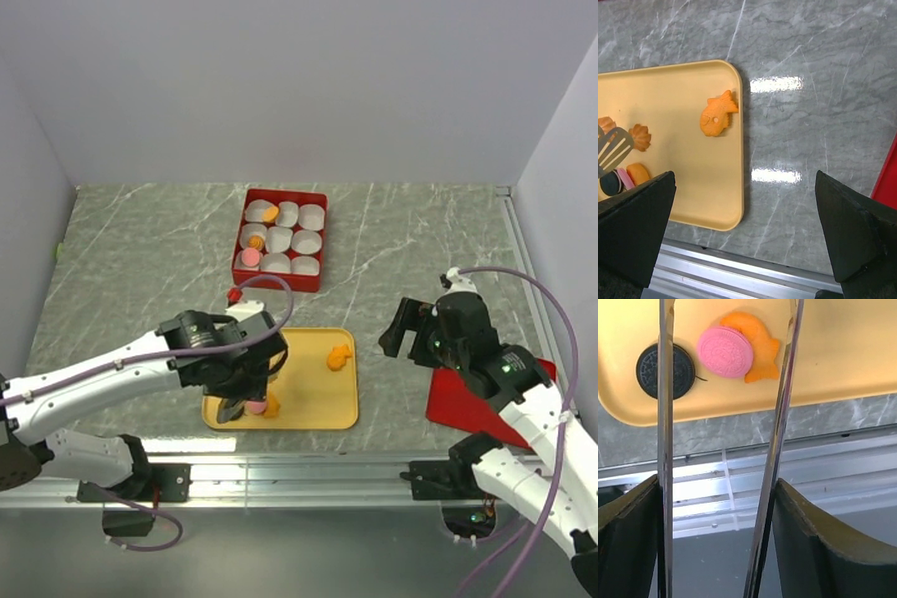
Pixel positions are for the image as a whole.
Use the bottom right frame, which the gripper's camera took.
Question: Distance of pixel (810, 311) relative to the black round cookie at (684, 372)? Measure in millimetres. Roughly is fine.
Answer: 109

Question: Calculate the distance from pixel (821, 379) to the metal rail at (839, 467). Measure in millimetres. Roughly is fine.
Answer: 97

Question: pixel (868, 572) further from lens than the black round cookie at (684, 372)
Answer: no

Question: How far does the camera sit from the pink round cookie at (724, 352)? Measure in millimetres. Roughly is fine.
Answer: 239

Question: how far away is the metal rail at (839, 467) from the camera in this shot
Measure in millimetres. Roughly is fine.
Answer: 328

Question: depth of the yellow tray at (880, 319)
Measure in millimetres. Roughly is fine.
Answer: 259

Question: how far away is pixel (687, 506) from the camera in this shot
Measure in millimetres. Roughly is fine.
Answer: 330

